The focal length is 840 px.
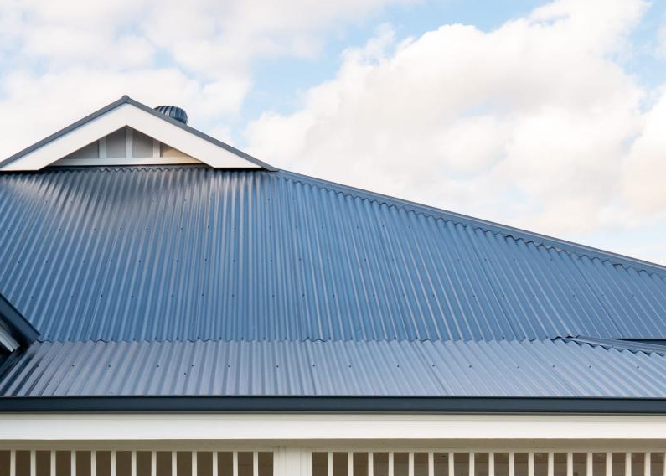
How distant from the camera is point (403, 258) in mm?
10870

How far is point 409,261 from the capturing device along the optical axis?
10.8 metres

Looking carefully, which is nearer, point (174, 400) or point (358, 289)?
point (174, 400)

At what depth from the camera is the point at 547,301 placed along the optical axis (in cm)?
993

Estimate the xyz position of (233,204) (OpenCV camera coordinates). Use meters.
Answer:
(-1.41, -0.47, 11.97)

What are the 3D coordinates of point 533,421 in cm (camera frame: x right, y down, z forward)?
(163, 150, 678)

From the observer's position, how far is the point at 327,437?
6.76 meters

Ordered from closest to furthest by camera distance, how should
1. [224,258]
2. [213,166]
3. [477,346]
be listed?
[477,346]
[224,258]
[213,166]

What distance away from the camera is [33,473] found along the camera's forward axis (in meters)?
6.75

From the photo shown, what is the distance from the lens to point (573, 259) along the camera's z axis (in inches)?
438

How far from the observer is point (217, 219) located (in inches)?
456

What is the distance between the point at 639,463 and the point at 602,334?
1.44 metres

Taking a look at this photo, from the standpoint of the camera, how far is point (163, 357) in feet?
27.0

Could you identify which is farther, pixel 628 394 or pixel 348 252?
pixel 348 252

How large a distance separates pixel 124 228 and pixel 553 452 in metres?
6.62

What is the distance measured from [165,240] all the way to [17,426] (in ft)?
15.0

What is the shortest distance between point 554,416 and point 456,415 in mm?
807

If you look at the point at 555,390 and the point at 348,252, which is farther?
the point at 348,252

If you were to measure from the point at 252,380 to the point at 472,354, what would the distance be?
7.80 feet

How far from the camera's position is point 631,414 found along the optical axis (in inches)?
266

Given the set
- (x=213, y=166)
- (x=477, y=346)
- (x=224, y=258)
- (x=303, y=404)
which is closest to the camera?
(x=303, y=404)

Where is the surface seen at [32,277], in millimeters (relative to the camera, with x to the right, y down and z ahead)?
(-3586, 477, 10153)

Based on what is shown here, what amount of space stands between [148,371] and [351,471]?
2.18 meters
